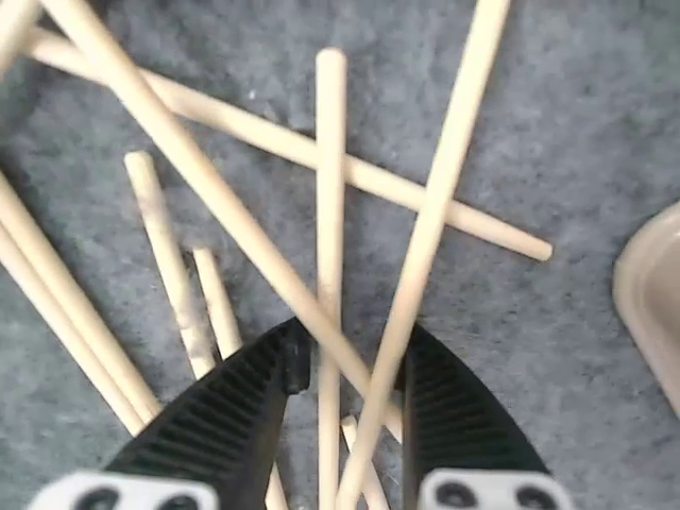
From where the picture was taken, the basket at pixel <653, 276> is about 0.112 meters away.
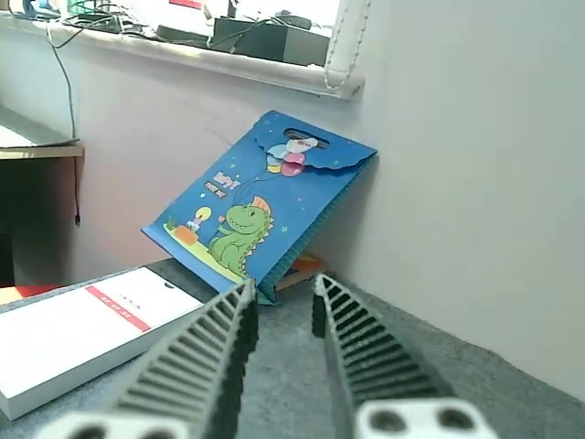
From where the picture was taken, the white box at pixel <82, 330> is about 0.361 meters away.
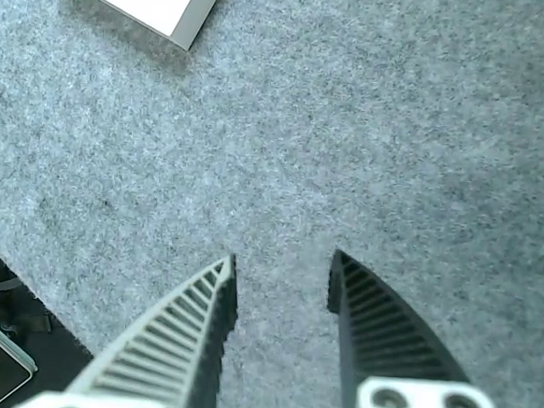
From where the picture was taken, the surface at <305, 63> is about 0.223 meters away.
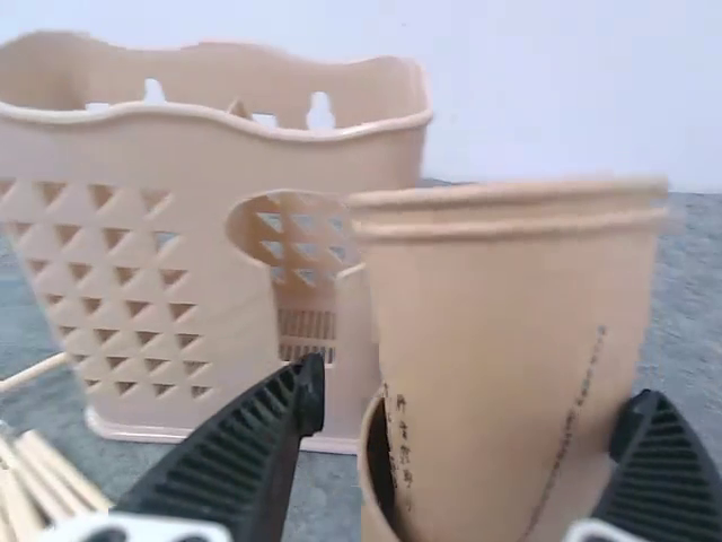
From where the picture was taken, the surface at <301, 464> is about 0.224 meters away.
